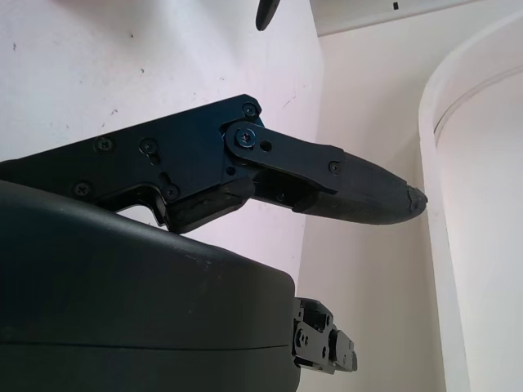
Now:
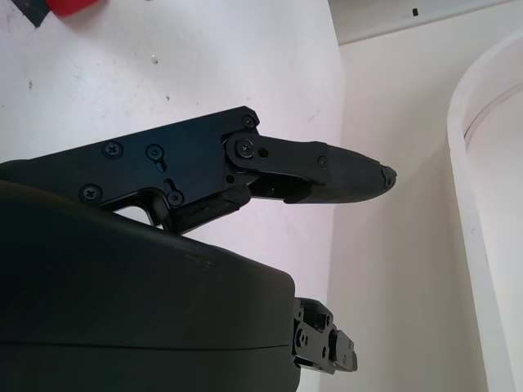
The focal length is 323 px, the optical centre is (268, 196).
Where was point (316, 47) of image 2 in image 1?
[294, 35]
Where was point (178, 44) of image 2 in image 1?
[154, 21]
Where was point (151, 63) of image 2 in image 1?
[127, 36]
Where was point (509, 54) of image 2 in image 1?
[478, 51]
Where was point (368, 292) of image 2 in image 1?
[339, 272]
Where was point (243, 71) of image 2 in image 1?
[218, 52]
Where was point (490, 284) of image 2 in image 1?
[447, 261]
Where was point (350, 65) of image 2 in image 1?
[330, 56]
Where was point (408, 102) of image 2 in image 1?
[384, 94]
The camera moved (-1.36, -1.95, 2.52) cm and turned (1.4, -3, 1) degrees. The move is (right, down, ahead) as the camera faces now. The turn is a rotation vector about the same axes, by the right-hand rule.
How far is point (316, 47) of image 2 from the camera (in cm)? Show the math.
Same point in image 1: (294, 35)
Lens distortion: small
Without the rotation = (294, 35) rotated by (-1.4, 3, -1) degrees = (308, 43)
Parallax in x = 308 - 316 = -8 px, too small to triangulate
Estimated depth ≈ 62.5 cm
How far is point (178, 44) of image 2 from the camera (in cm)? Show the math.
Same point in image 1: (154, 21)
Lens distortion: small
Without the rotation = (154, 21) rotated by (-1.4, 3, -1) degrees = (171, 36)
Parallax in y = 36 - 44 = -8 px, too small to triangulate
Estimated depth ≈ 24.8 cm
